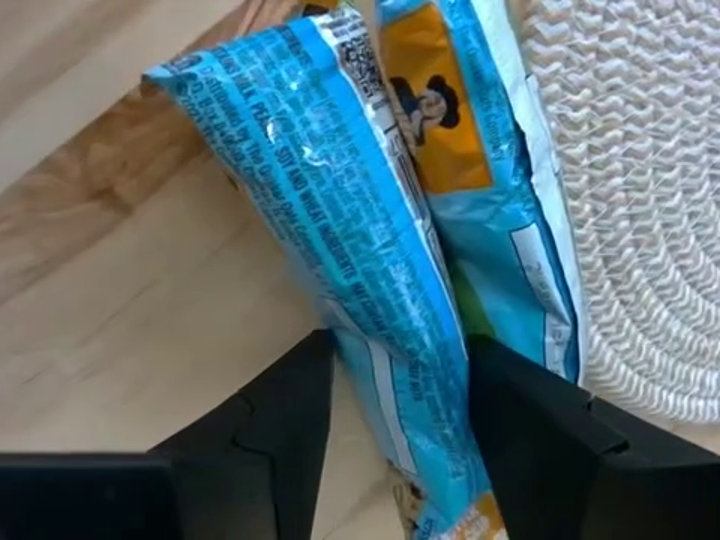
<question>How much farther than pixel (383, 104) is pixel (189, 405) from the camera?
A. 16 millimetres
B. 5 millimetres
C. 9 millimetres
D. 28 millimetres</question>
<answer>D.</answer>
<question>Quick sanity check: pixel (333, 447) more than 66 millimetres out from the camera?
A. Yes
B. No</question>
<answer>A.</answer>
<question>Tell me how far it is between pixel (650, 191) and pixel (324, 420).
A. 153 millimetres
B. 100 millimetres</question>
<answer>B.</answer>
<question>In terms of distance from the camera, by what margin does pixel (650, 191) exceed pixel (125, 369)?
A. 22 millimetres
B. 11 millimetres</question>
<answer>A.</answer>
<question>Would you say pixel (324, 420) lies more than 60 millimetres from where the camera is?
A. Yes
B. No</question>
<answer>A.</answer>
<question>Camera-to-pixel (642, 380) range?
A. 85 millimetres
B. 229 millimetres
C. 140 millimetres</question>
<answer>C.</answer>
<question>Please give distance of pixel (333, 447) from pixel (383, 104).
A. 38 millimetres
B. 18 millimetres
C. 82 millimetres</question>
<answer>C.</answer>
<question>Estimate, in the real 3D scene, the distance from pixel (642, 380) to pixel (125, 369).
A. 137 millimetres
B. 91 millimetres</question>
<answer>A.</answer>
